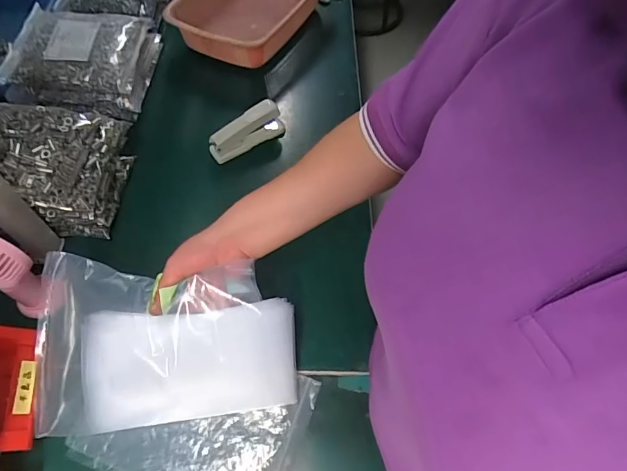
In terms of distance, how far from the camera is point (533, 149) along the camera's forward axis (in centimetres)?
21.2

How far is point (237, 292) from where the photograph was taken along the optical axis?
0.42 meters

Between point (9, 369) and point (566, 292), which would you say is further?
point (9, 369)

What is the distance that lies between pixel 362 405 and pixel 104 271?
1.059 feet

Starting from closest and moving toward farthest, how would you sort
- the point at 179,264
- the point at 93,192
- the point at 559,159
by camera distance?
the point at 559,159 < the point at 179,264 < the point at 93,192

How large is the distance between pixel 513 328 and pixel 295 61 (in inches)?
28.56

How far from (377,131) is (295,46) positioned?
0.52 m

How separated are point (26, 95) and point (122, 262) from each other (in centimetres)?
33.7

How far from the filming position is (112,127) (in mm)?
578

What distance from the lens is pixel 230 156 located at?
664mm

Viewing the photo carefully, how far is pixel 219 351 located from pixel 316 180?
0.20m

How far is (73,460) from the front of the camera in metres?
0.45

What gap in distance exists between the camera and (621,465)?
0.553ft

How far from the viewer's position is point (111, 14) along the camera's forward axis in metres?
0.78

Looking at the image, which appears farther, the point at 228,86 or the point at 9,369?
the point at 228,86

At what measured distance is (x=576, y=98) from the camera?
0.641 feet

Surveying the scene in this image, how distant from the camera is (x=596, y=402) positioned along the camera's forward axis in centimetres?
17.6

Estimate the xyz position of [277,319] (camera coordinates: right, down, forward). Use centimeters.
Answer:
(-3.8, 8.5, 43.0)

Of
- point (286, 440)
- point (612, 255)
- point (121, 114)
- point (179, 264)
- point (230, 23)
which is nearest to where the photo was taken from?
point (612, 255)

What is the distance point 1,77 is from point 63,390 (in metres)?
0.54

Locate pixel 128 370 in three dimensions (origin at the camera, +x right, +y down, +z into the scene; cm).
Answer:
(-19.1, 13.9, 42.7)

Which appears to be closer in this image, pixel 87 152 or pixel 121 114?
pixel 87 152

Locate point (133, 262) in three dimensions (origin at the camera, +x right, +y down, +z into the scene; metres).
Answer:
(-0.356, 0.054, 0.817)
